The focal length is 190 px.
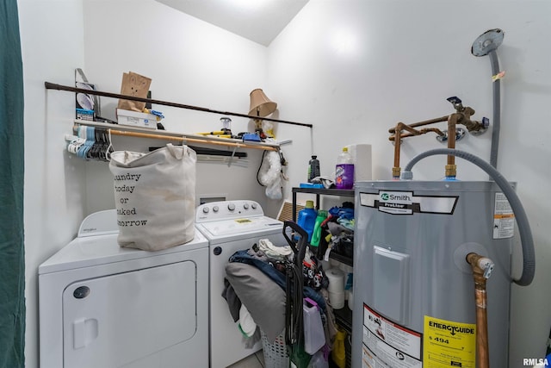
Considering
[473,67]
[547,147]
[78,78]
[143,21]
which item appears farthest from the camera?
[143,21]

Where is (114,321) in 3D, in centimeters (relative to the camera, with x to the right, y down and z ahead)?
(-82, 69, 96)

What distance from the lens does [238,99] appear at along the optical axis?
2426mm

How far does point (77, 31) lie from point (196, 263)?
198cm

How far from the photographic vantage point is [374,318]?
0.69 m

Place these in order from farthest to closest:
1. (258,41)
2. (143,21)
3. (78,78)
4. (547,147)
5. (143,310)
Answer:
(258,41) → (143,21) → (78,78) → (143,310) → (547,147)

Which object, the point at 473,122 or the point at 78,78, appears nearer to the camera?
the point at 473,122

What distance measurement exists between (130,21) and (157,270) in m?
2.34

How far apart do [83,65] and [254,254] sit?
219 cm

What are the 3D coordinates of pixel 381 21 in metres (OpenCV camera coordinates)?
(0.69, -1.05, 1.23)

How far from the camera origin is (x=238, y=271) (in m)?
1.12

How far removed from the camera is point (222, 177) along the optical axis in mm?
2271

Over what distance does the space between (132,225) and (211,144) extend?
1.32m

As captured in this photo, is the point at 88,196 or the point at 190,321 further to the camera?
the point at 88,196

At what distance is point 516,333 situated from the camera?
74 centimetres

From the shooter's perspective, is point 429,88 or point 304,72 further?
point 304,72

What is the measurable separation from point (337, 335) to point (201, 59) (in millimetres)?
2879

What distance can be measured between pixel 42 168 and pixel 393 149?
6.17 feet

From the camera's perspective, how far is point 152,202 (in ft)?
3.29

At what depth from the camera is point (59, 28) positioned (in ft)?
3.66

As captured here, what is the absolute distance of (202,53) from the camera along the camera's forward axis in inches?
86.7

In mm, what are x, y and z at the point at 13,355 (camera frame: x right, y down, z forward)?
(-714, 467, 518)

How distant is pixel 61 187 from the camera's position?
44.5 inches
